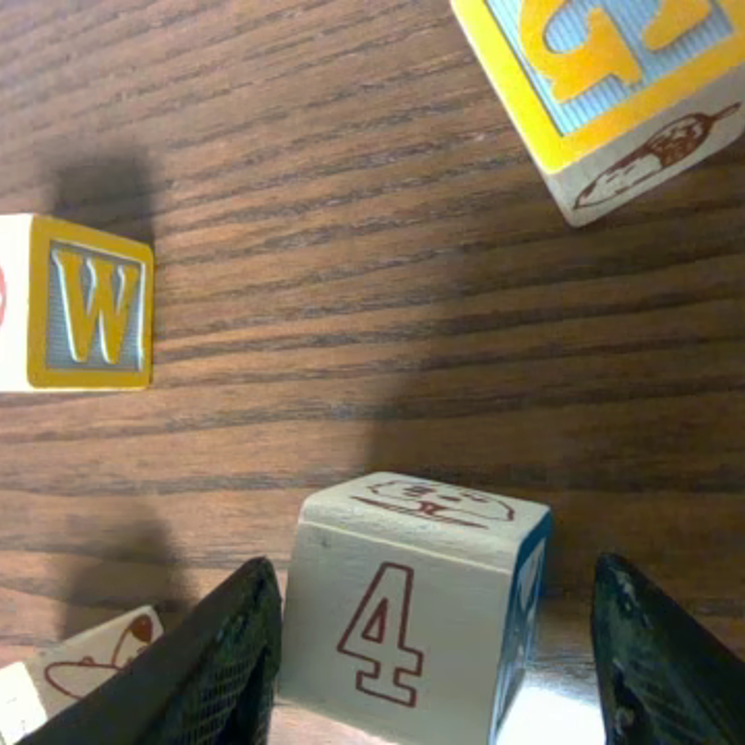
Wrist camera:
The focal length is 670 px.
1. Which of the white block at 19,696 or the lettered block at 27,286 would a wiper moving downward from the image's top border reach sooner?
the lettered block
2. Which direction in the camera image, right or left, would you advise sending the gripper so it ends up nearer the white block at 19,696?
left
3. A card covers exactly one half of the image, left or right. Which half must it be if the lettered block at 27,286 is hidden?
left
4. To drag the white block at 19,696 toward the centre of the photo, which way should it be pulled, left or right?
right
